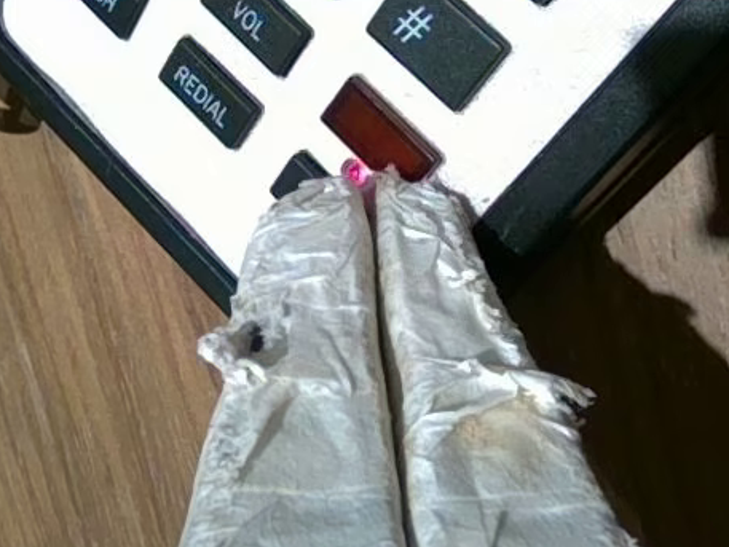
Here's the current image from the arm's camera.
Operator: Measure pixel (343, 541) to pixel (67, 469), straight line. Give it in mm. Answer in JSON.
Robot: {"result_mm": 133}
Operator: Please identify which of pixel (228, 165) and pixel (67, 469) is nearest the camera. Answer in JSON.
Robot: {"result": "pixel (228, 165)"}
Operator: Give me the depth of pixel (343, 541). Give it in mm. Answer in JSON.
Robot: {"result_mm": 78}
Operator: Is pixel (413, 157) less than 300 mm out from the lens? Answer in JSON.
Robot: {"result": true}
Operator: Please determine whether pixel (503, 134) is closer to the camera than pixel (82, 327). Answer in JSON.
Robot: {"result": true}
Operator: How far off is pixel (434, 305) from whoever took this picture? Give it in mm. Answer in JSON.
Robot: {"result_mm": 101}
